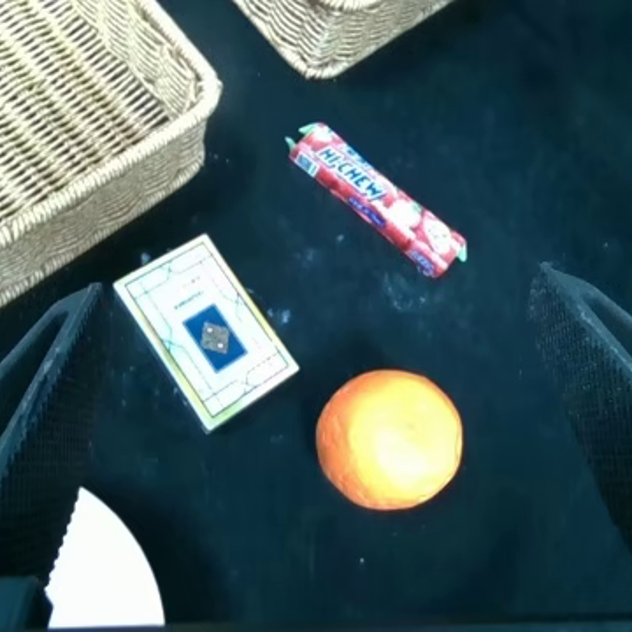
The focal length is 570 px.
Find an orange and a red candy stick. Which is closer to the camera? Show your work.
Orange: pixel (388, 439), depth ≈ 26.1 cm
Red candy stick: pixel (376, 199), depth ≈ 35.5 cm
Depths: 26.1 < 35.5
Answer: orange
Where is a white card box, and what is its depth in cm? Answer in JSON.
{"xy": [206, 334], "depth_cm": 30.9}
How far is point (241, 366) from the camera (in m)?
0.31
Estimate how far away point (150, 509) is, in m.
0.29
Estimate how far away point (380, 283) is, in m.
0.36
